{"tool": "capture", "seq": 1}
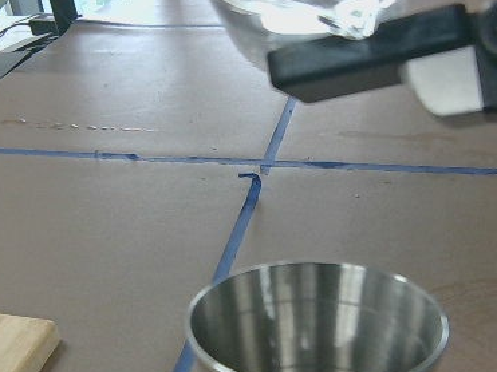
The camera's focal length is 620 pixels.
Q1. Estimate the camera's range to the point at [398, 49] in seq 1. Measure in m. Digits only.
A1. 0.127

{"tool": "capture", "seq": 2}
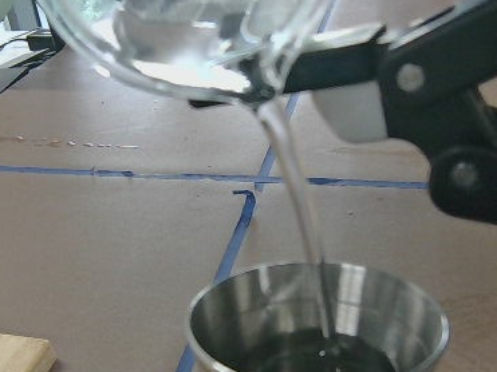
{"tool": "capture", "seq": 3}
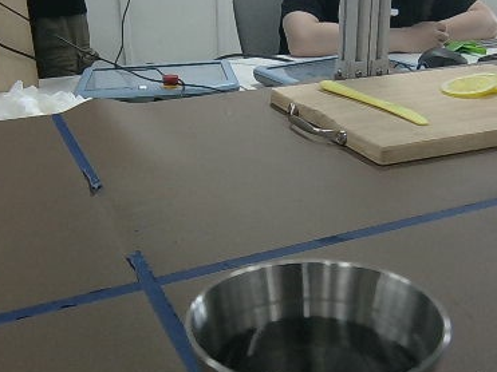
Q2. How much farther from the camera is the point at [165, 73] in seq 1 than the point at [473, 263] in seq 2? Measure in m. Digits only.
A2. 0.341

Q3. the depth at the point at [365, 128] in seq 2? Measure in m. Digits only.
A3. 0.119

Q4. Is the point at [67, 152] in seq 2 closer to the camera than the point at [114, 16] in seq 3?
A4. Yes

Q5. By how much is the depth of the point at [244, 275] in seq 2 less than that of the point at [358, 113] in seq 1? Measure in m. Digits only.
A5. 0.467

